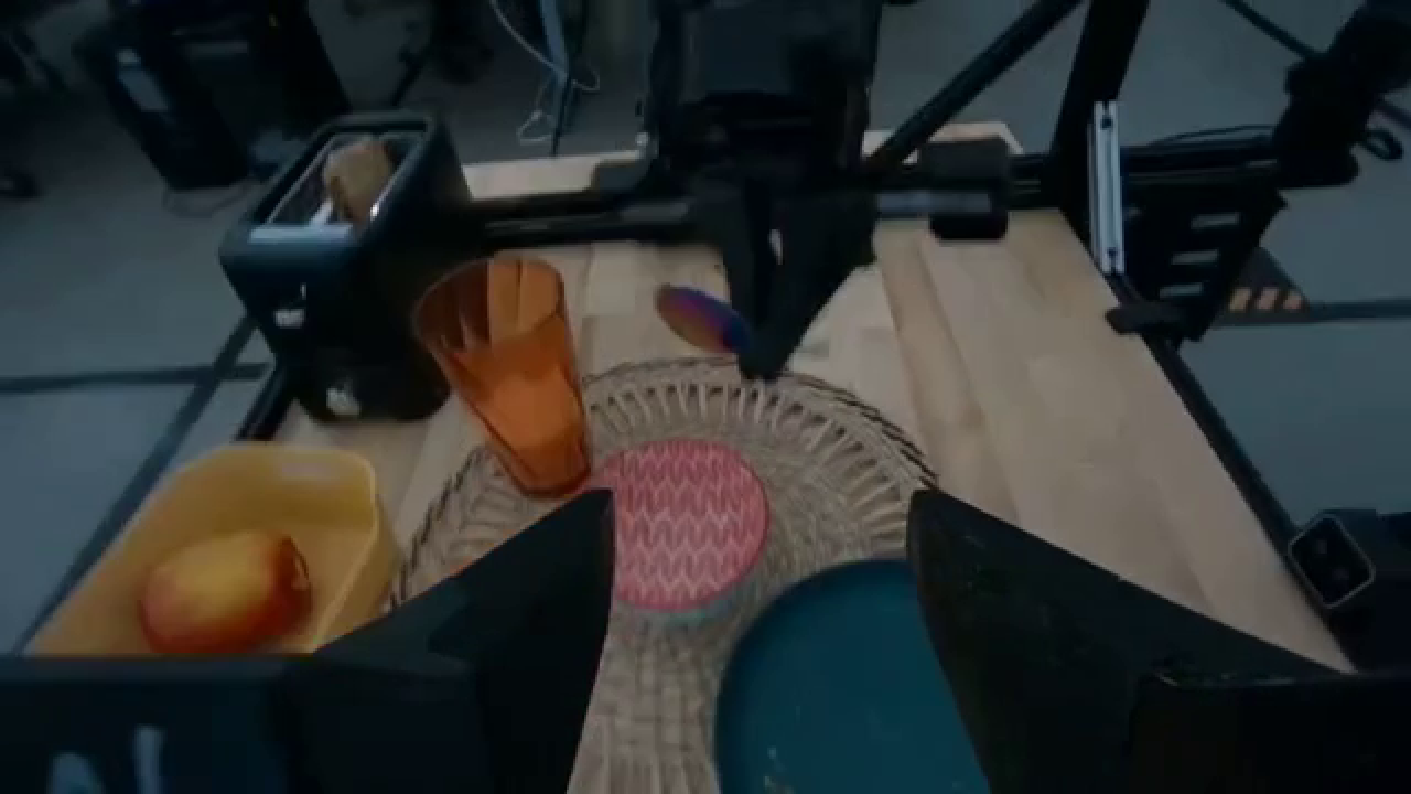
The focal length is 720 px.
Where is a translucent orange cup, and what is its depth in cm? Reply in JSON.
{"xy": [492, 316], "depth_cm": 47.4}
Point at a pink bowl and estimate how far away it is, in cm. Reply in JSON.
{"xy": [688, 492], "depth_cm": 44.4}
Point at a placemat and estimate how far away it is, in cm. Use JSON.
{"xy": [834, 459], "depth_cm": 52.4}
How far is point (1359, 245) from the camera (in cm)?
192.6
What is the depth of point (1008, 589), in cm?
7.8
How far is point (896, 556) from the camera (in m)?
0.466
